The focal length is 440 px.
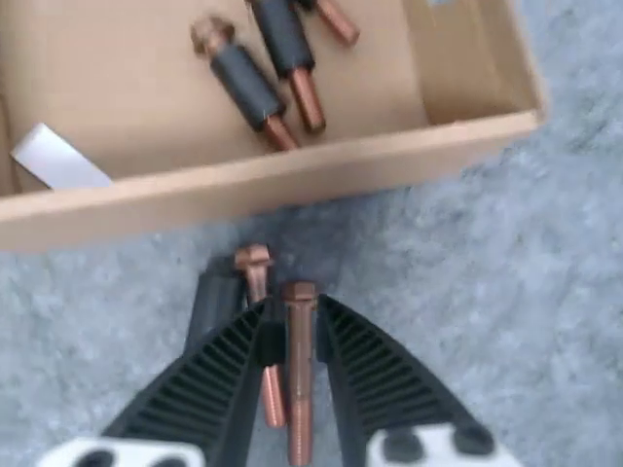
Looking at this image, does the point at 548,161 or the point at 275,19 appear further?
the point at 548,161

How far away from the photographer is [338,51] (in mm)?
205

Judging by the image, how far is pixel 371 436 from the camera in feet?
0.243

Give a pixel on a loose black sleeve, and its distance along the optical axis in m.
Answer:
(215, 297), 0.169 m

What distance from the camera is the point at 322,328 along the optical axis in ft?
0.371

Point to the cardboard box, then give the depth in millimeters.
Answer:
[293, 179], 138 millimeters

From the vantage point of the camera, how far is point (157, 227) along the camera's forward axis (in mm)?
176

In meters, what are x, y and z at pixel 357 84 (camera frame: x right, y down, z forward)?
(0.022, -0.069, 0.204)

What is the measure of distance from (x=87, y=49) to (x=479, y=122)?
164 mm

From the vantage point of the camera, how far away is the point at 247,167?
4.93 inches

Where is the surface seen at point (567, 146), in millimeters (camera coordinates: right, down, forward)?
(125, -42, 214)

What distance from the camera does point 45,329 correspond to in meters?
0.175

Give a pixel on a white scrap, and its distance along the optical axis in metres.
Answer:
(58, 161), 0.181 metres

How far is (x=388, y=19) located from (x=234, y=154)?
100 millimetres

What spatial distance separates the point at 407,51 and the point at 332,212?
86mm

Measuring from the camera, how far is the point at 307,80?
0.620 ft

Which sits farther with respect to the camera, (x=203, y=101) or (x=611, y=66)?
(x=611, y=66)

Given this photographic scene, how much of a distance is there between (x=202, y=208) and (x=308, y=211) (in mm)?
54

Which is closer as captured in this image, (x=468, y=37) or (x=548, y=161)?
(x=468, y=37)

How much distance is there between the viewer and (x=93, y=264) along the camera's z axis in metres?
0.181
